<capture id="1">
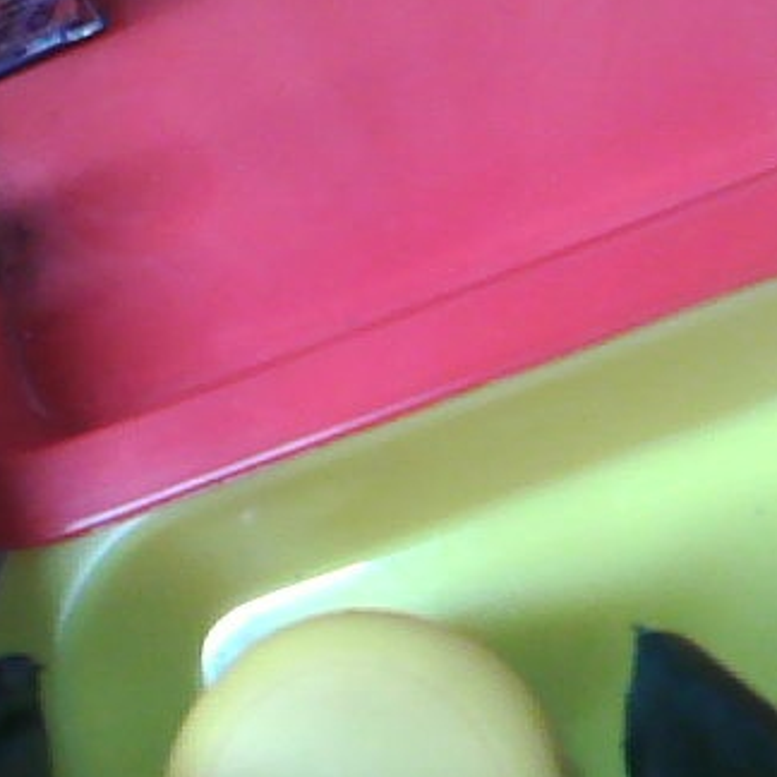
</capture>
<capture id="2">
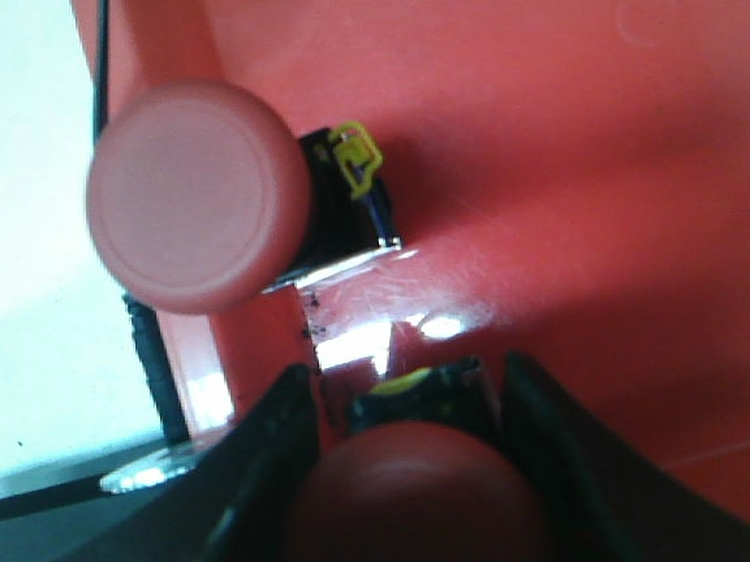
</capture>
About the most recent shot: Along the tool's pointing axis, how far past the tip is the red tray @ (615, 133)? Approximately 70 millimeters.
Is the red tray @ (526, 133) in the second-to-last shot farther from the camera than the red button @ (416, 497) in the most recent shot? Yep.
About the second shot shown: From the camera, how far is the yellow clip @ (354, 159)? Approximately 139 millimeters.
